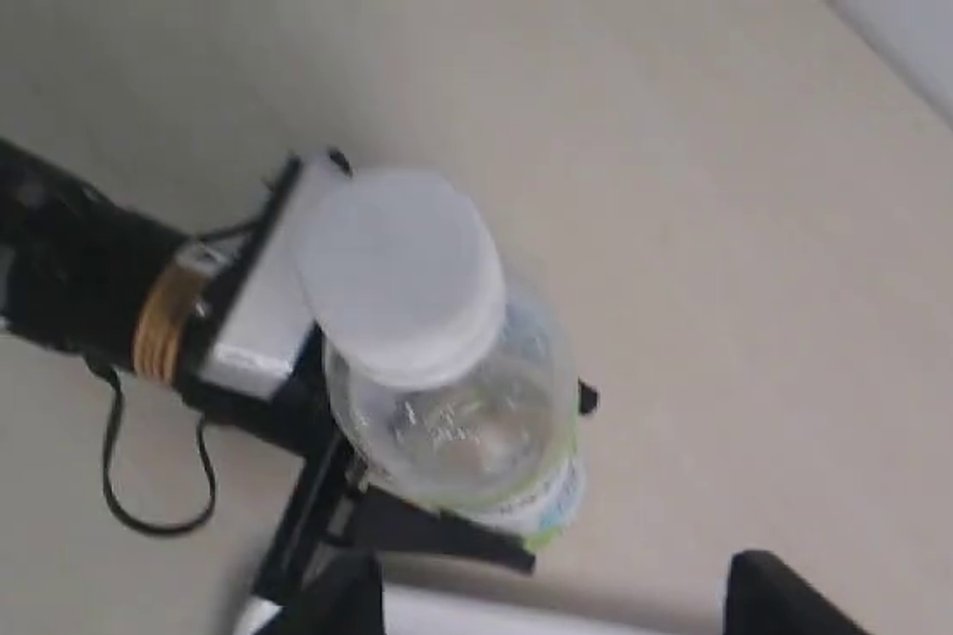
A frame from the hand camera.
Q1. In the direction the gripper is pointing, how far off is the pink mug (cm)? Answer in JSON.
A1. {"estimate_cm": null}

Q2. From the wrist cam's point of view, where is the cap at pixel (x=399, y=277) relative to the gripper's aim, horizontally and vertically (cm)? Answer in JSON. Positive means left and up.
A2. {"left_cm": 2.9, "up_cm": 3.5}

